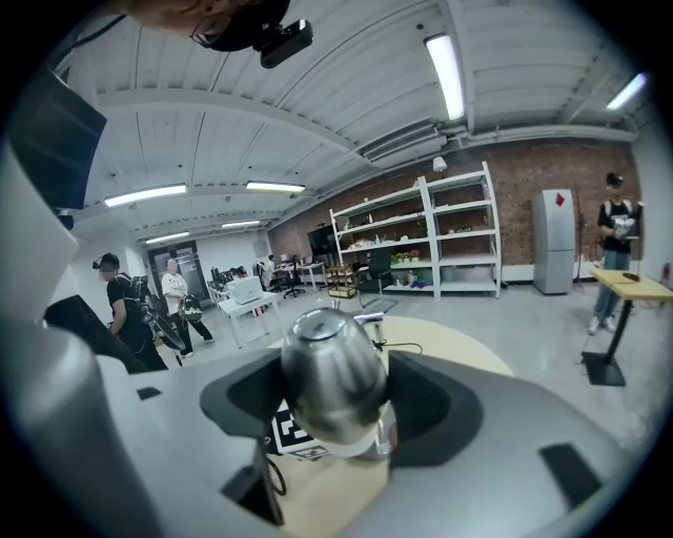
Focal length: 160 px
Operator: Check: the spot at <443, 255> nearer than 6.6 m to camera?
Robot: Yes
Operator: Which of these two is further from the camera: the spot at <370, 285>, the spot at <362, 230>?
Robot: Farther: the spot at <362, 230>
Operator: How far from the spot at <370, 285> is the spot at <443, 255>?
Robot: Around 1.56 m, point to point.
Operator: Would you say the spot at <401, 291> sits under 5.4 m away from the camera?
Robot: Yes
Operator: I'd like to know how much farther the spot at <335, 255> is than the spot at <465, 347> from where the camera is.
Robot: The spot at <335, 255> sits 3.64 m further back.
